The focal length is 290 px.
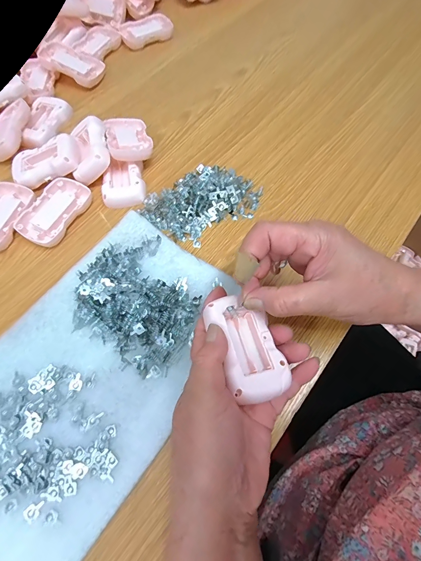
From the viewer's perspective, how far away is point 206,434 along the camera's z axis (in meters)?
0.174

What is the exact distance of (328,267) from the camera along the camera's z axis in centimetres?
20.7

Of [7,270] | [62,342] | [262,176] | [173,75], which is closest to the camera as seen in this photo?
[62,342]

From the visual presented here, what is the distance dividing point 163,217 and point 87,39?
393mm

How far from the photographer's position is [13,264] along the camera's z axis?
1.086 ft

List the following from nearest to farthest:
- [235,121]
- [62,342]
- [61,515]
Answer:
[61,515], [62,342], [235,121]

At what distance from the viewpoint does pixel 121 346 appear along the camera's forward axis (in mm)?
277

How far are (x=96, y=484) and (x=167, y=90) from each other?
0.515 metres

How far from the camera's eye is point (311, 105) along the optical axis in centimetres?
44.3

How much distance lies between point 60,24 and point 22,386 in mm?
575

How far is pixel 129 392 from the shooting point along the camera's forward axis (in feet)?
0.879

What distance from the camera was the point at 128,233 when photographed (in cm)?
33.4

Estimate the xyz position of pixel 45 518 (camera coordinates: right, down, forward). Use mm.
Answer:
(-129, 186, 230)

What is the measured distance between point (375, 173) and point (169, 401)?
1.265 ft

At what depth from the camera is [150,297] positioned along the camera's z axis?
28.4 centimetres

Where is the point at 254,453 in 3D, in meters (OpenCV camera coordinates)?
(0.031, 0.124, 0.209)

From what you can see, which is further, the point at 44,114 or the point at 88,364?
the point at 44,114

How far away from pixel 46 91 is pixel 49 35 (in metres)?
0.133

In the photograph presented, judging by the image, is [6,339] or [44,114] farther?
[44,114]

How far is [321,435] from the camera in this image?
33.8 centimetres

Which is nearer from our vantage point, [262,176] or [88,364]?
[88,364]

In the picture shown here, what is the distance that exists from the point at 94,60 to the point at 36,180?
9.96 inches

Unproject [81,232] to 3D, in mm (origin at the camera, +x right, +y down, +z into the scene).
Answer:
(-153, -58, 349)
